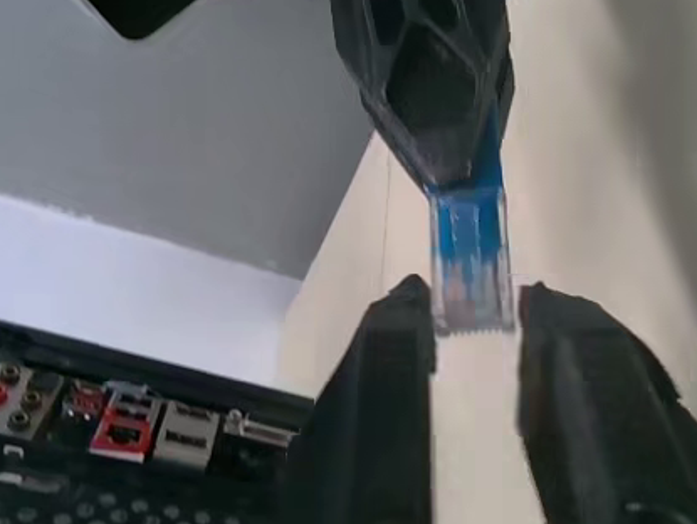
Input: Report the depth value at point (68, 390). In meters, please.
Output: Approximately 0.27 m.
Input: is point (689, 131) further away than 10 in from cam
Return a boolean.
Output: False
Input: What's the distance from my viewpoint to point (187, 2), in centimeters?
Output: 16 cm or so.
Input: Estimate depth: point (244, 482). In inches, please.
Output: It's roughly 10 in from the lens.
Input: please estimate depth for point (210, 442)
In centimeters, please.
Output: The depth is 27 cm.
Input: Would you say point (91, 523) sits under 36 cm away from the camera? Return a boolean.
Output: True
